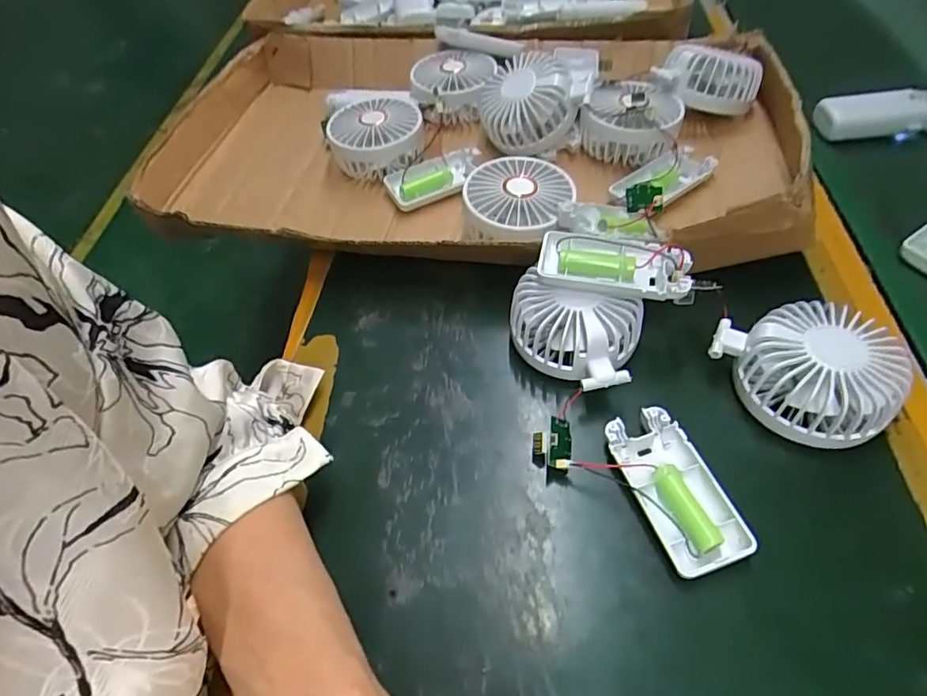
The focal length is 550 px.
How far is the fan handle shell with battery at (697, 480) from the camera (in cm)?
31.0
